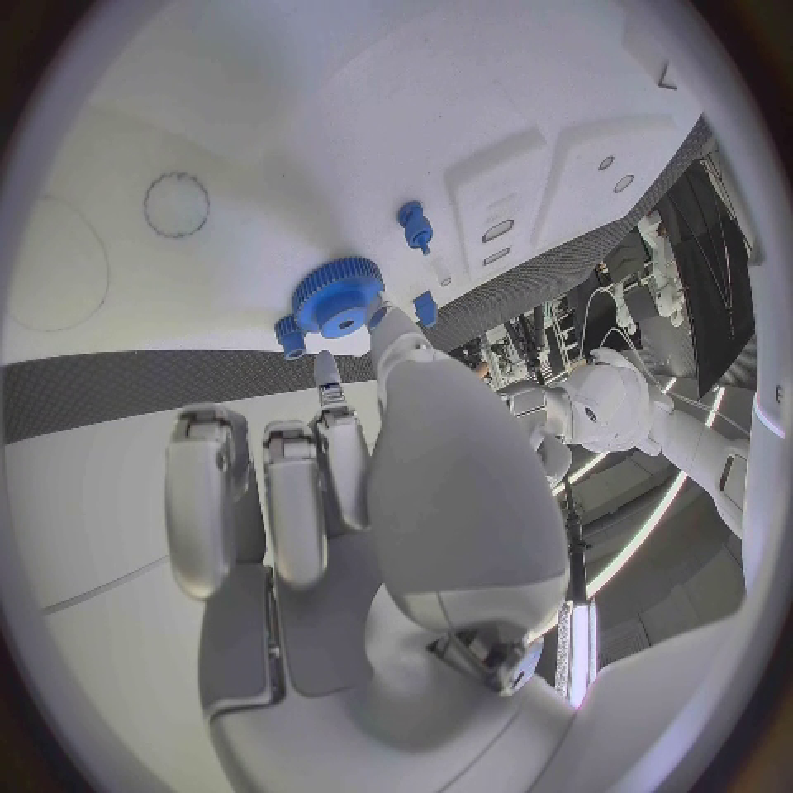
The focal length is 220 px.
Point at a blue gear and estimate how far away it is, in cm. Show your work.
Position in the image: (331, 301)
Endpoints: (293, 313), (382, 283)
Span in the image = √((382 - 293)² + (313 - 283)²) = 94 px
True span ≈ 5.8 cm
Distance from the camera = focal length × true span / span in the image = 220 × 5.8 / 94 = 13.6 cm
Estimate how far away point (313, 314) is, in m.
0.13
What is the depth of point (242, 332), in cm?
13.4
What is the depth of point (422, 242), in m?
0.10
